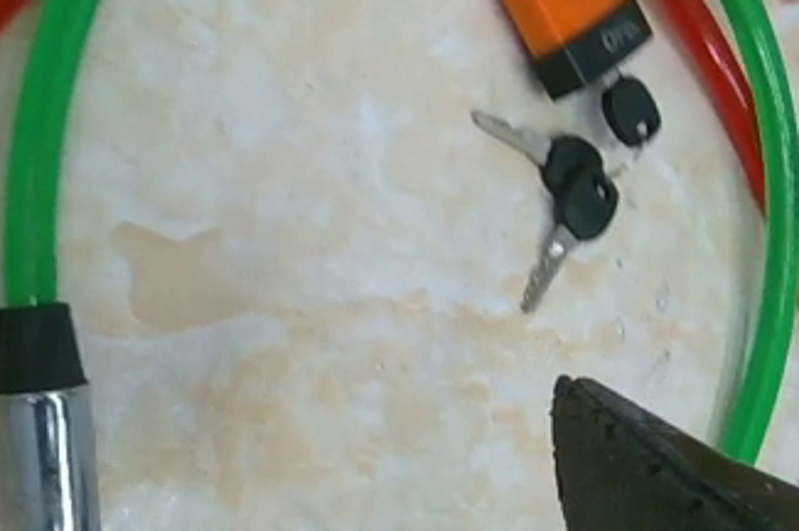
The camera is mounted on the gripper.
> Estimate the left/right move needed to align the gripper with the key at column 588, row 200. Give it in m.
Right 0.104 meters.
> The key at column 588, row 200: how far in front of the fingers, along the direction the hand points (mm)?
143 millimeters.
